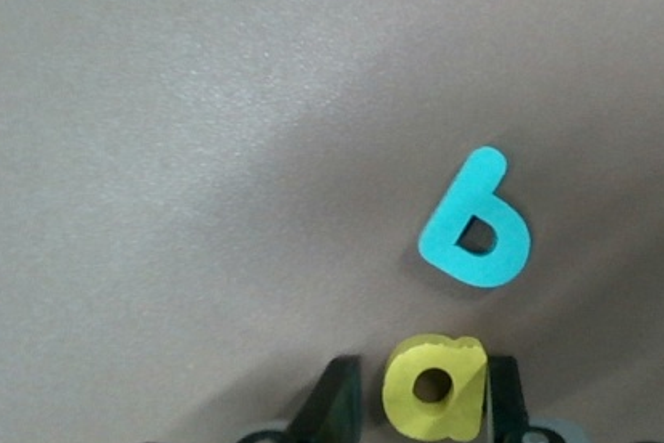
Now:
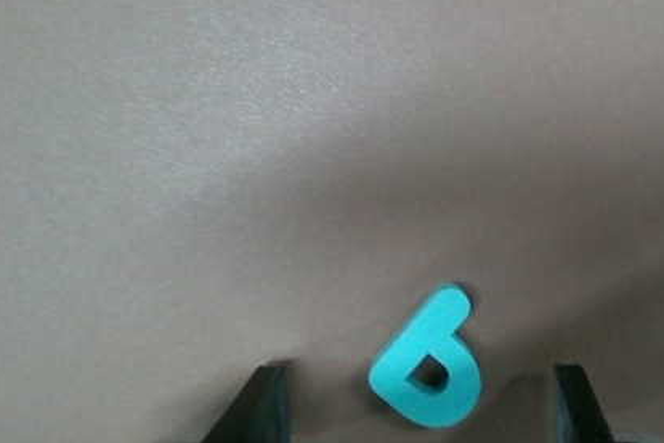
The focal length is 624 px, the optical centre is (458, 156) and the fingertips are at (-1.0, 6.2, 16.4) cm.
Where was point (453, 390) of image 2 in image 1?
[503, 247]
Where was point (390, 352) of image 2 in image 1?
[435, 217]
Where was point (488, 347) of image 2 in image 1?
[530, 203]
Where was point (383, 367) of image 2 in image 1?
[430, 232]
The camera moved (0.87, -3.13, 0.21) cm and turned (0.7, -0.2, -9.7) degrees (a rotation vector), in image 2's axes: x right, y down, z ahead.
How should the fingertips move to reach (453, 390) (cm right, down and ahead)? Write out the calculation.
In image 1: (503, 247)
Lens distortion: small
Without the rotation = (503, 247) rotated by (-0.7, 0.2, 9.7) degrees = (489, 261)
Parallax in y = 261 - 390 = -129 px
Pixels from centre = 261 - 156 = 105 px
Depth = (focal length × move down - pixels from centre × move ahead) / parallax = (624 × (-3.13) - 105 × 0.21) / (-129) = (-1953.12 - 22.05) / (-129) = -1975.17 / (-129) = 15.3 cm
Right of the camera = (x - centre x) × depth / focal length = (453 - 458) × 15.3 / 624 = -0.1 cm
Down from the camera = (y - centre y) × depth / focal length = (390 - 156) × 15.3 / 624 = 5.7 cm
Offset = (right, down, depth) - fingertips = (-0.1, 5.7, 15.3) - (-1.0, 6.2, 16.4) = (0.9, -0.5, -1.1) cm
Between the fingers? yes
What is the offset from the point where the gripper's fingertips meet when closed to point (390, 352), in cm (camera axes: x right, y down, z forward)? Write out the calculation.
In image 1: (435, 217)
Lens distortion: small
Without the rotation = (435, 217) rotated by (-0.7, 0.2, 9.7) degrees = (427, 220)
Parallax in y = 220 - 352 = -132 px
Pixels from centre = 220 - 156 = 64 px
Depth = (focal length × move down - pixels from centre × move ahead) / parallax = (624 × (-3.13) - 64 × 0.21) / (-132) = (-1953.12 - 13.44) / (-132) = -1966.56 / (-132) = 14.9 cm
Right of the camera = (x - centre x) × depth / focal length = (390 - 458) × 14.9 / 624 = -1.6 cm
Down from the camera = (y - centre y) × depth / focal length = (352 - 156) × 14.9 / 624 = 4.7 cm
Offset = (right, down, depth) - fingertips = (-1.6, 4.7, 14.9) - (-1.0, 6.2, 16.4) = (-0.6, -1.5, -1.5) cm
Between the fingers? maybe
